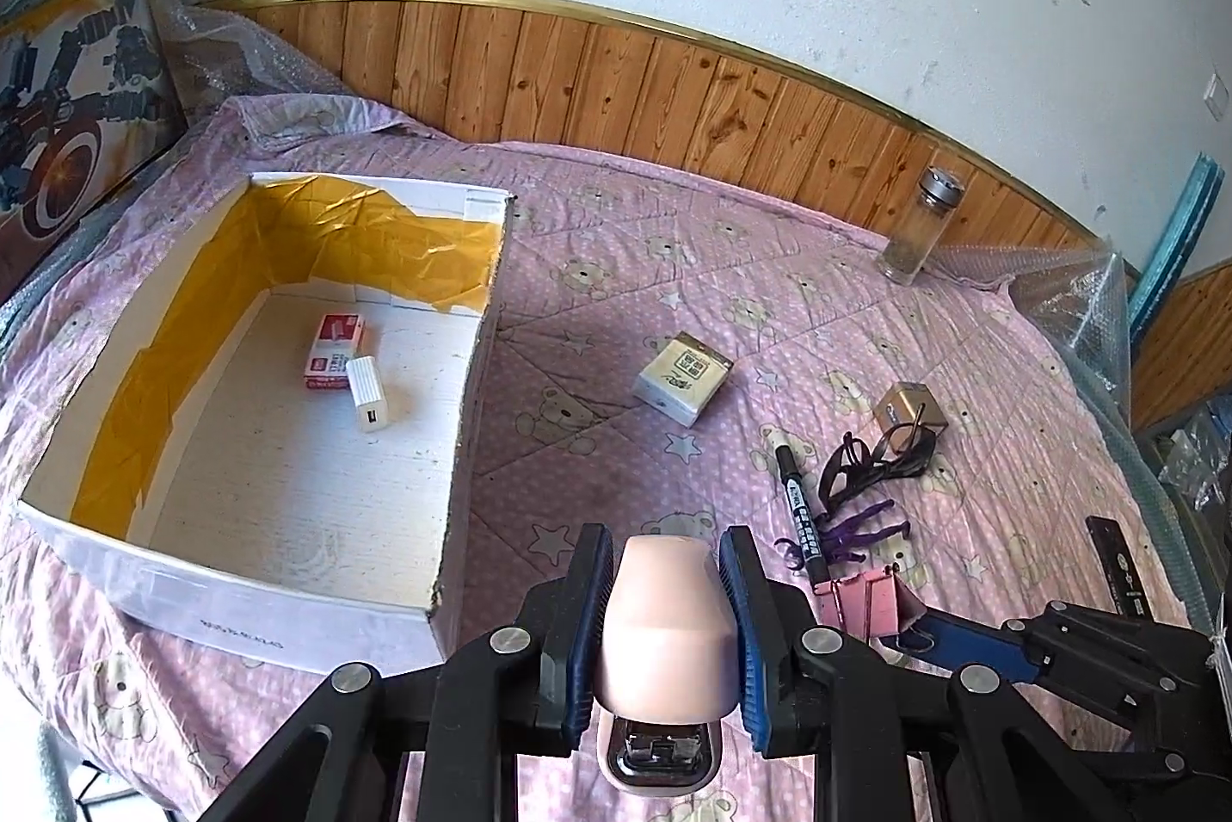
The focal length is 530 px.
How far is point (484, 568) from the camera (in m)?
0.287
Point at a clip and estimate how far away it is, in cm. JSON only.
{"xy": [871, 595], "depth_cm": 13.4}
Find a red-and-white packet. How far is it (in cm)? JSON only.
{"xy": [334, 354], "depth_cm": 33.6}
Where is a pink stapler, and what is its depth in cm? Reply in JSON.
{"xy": [669, 629], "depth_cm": 7.9}
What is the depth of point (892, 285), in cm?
73.1
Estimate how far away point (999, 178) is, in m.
0.716
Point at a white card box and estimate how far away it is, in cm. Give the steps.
Pixel: (684, 380)
Opposite edges: (654, 358), (712, 397)
Size in the image = √((712 − 654)² + (397 − 358)²) = 70 px
Real size ≈ 5.5 cm
Distance = focal length × real size ÷ size in the image = 530 × 5.5 ÷ 70 = 41.6 cm
